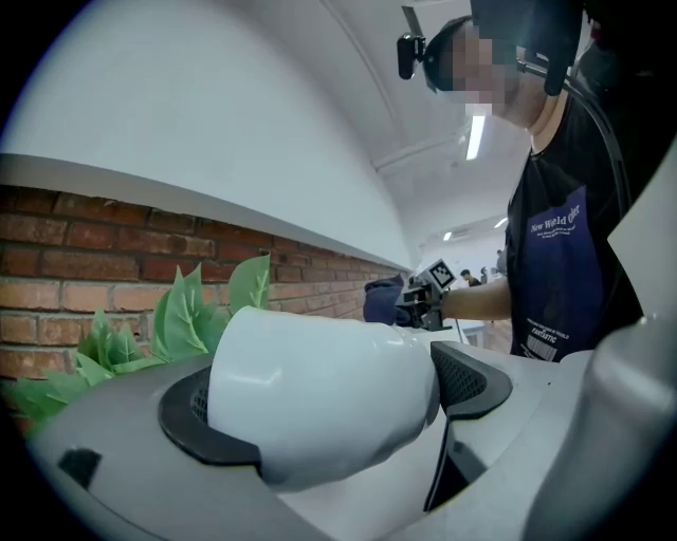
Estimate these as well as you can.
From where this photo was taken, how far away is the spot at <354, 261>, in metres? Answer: 1.084 m
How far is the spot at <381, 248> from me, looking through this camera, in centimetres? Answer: 126.4 cm
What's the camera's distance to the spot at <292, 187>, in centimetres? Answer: 46.0 cm
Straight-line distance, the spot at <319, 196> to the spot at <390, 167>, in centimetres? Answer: 196.9 cm
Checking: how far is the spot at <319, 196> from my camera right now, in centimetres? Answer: 60.2 cm
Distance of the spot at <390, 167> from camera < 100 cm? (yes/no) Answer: no
